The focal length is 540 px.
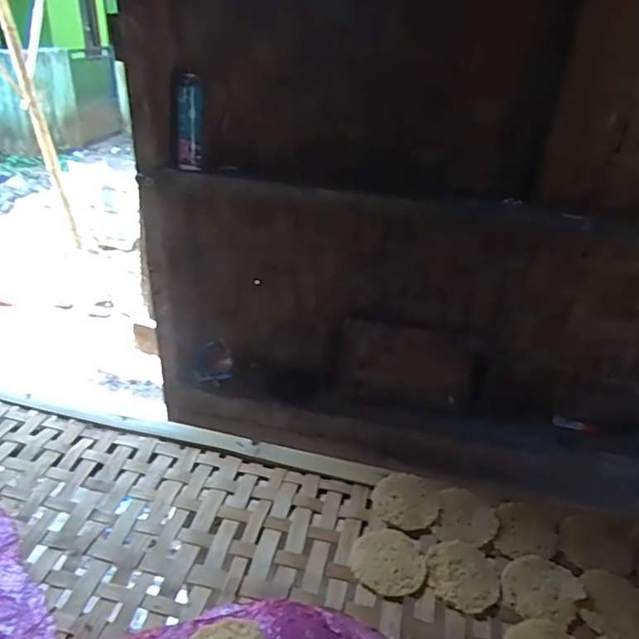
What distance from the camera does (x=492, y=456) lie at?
0.98 metres

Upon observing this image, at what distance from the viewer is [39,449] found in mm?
702

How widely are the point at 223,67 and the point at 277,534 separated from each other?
2.179 feet

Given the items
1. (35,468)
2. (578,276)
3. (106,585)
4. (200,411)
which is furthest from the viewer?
(200,411)

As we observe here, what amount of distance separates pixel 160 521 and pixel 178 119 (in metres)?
0.56

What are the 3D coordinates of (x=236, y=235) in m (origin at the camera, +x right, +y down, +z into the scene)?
(-0.144, -0.146, 0.933)

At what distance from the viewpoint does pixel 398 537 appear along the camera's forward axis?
24.09 inches

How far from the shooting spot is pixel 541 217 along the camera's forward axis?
0.79m

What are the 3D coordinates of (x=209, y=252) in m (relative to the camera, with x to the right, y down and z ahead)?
(-0.195, -0.118, 0.954)

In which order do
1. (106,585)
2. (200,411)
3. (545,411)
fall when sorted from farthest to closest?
(200,411), (545,411), (106,585)

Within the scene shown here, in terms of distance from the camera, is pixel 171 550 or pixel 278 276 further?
pixel 278 276

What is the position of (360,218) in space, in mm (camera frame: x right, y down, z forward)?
(68, -167, 893)

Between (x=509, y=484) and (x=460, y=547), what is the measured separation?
0.42 m

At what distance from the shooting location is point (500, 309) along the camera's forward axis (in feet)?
2.94

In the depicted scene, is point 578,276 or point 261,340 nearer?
point 578,276

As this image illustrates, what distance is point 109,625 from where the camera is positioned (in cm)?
51.6

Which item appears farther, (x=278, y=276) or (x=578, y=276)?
(x=278, y=276)

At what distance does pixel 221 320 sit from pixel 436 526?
0.56 metres

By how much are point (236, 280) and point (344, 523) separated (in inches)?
19.95

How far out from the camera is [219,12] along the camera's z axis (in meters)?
0.78

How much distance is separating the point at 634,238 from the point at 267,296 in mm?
609

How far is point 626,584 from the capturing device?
0.57 metres

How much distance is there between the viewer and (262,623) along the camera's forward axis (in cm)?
48.3
